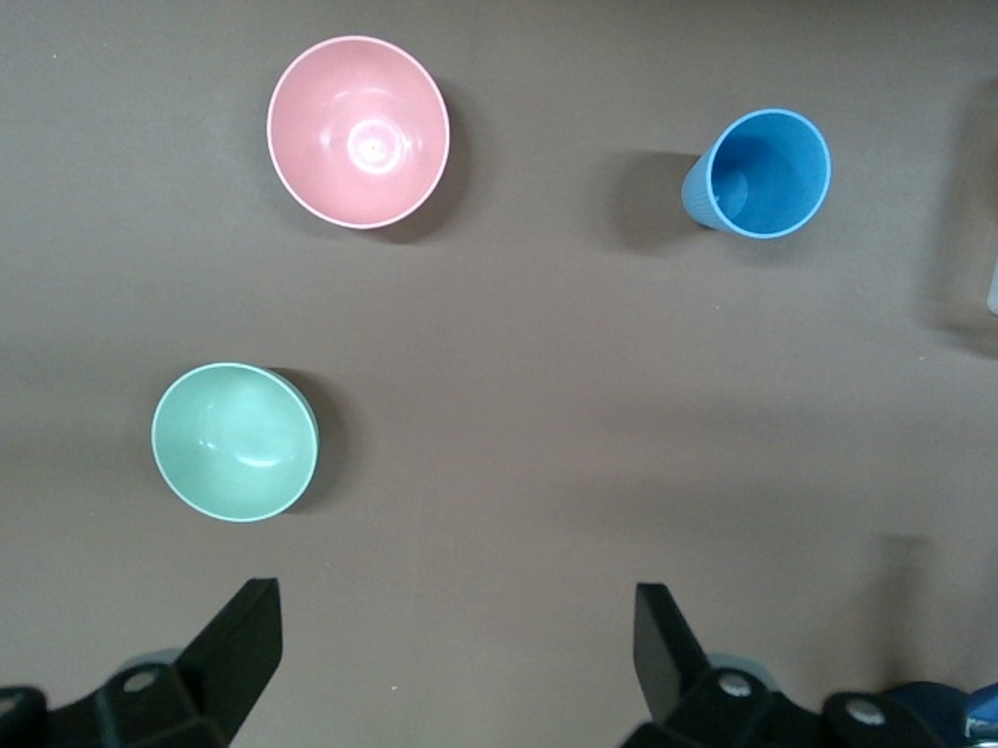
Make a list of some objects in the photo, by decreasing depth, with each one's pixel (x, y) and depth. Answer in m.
1. mint green bowl: [236, 443], 0.539 m
2. pink bowl: [357, 130], 0.480 m
3. blue cup: [766, 175], 0.459 m

